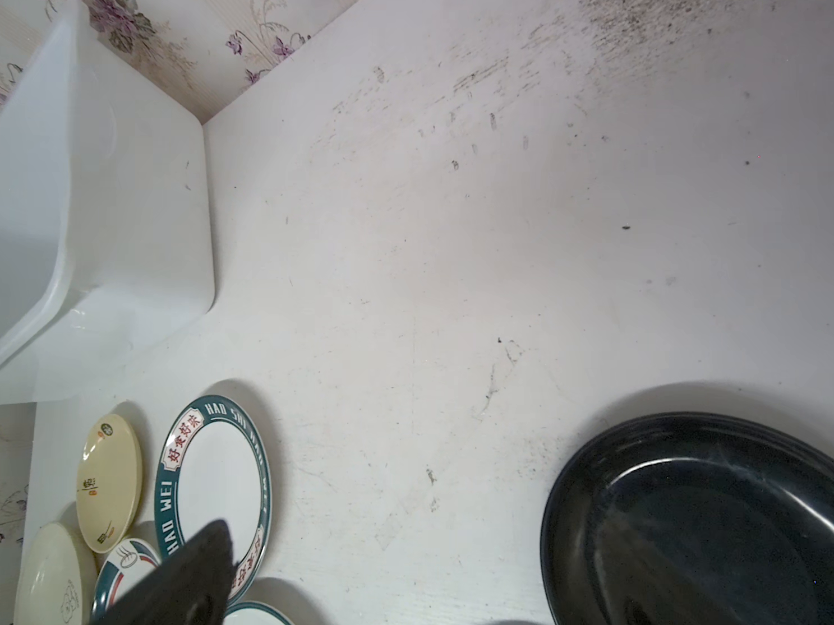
Query: Tell me whether the jaws would still fall short of the black plate near x=720, y=549 once pushed 0.034 metres along their axis.
(A) No (B) Yes
Result: B
Query: Horizontal and vertical move so the jaws point at the black plate near x=720, y=549?
(A) right by 0.154 metres / down by 0.089 metres (B) right by 0.154 metres / up by 0.089 metres (C) left by 0.154 metres / up by 0.089 metres (D) left by 0.154 metres / down by 0.089 metres
Result: A
Query: Along the approach vector, what's the offset from the TCP to the plastic bin near x=77, y=259?
(A) 0.217 metres (B) 0.443 metres
Result: A
Query: gripper to the plastic bin near x=77, y=259: go left or go right?
(A) left (B) right
Result: A
